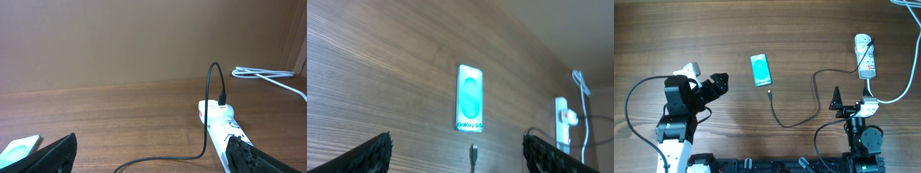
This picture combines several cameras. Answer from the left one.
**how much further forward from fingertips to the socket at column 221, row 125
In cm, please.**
I'd say 19.7 cm.

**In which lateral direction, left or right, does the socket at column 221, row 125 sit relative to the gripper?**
I'd say right.

